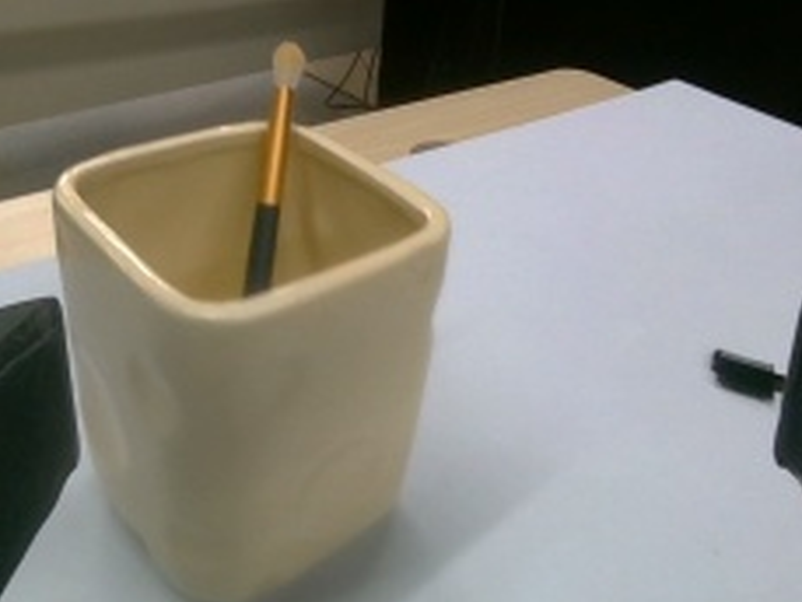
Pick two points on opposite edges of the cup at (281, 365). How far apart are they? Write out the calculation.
Real span ≈ 13.0 cm
Edge pixels: (152, 145), (373, 523)
Span in the image = √((373 − 152)² + (523 − 145)²) = 438 px
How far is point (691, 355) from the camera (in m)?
0.335
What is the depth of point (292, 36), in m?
1.784
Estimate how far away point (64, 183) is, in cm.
19.2
